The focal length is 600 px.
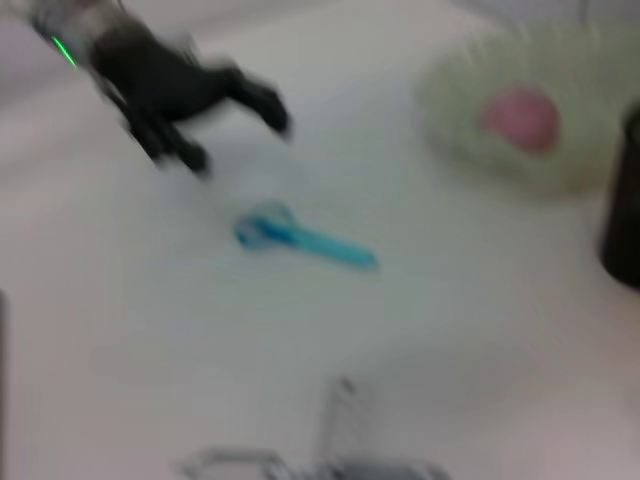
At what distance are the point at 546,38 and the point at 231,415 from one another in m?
0.44

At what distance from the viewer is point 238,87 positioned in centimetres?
46.7

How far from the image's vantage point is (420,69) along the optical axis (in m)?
0.69

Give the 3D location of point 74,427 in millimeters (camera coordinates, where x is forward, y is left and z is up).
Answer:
(381, 157, -116)

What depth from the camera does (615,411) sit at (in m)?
0.33

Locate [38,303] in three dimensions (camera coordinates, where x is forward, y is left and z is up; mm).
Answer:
(483, 228, -49)

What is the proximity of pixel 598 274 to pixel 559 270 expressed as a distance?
2.4cm

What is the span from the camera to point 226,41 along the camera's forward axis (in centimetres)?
87.2

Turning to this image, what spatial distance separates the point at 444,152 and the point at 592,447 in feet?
0.99

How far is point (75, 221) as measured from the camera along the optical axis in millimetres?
569

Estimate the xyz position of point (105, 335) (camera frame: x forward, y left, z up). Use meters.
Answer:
(0.441, 0.160, -0.068)

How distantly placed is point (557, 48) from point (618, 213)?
0.846 feet

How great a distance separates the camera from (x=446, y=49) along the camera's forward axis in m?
0.72

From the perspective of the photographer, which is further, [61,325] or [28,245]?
[28,245]

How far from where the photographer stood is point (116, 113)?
0.75 metres

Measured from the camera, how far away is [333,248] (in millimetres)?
466

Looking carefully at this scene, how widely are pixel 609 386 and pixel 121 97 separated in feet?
1.28

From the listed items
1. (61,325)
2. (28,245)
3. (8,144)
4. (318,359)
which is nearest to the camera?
(318,359)

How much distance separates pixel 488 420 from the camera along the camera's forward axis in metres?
0.33

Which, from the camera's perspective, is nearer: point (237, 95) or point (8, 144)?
point (237, 95)

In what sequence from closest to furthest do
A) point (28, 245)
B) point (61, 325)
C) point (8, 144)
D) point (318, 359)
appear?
point (318, 359) < point (61, 325) < point (28, 245) < point (8, 144)

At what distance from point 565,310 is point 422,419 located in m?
0.12

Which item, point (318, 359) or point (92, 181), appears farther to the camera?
point (92, 181)
